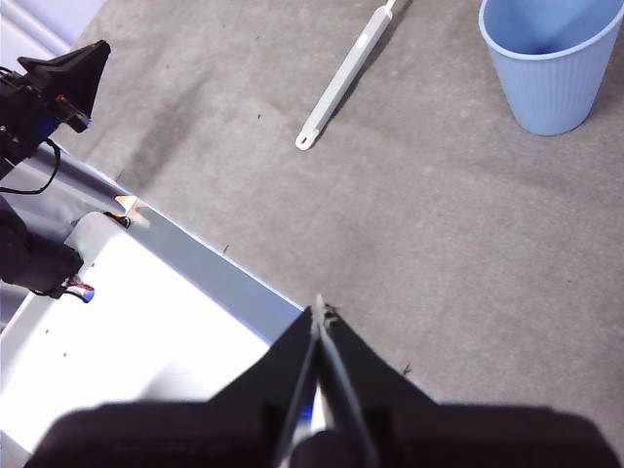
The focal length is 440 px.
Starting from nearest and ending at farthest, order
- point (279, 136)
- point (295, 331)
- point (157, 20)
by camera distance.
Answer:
point (295, 331) < point (279, 136) < point (157, 20)

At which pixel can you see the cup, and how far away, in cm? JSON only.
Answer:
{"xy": [553, 64], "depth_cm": 26.4}

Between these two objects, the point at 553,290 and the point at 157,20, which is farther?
the point at 157,20

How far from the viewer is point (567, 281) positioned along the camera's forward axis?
1.005 ft

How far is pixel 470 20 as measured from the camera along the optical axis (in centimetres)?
41.7

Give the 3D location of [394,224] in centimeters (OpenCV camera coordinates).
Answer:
(6.4, -0.7, 37.9)

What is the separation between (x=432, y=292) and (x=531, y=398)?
0.319 ft

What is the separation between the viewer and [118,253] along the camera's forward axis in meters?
0.530

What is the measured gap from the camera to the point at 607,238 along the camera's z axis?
0.304 m

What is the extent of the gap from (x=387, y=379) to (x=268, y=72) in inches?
19.08

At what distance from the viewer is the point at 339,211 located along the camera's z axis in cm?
40.8

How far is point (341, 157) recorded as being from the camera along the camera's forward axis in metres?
0.428

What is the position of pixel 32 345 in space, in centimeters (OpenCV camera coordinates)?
(-34.5, 13.6, 53.0)

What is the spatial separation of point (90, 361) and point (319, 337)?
46.4cm

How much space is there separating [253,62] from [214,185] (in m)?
0.163

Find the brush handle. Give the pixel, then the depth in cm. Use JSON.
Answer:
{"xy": [342, 81], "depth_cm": 44.2}

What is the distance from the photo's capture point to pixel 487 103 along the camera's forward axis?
0.379m

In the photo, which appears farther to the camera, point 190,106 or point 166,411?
point 190,106

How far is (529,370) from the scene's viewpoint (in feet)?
0.978
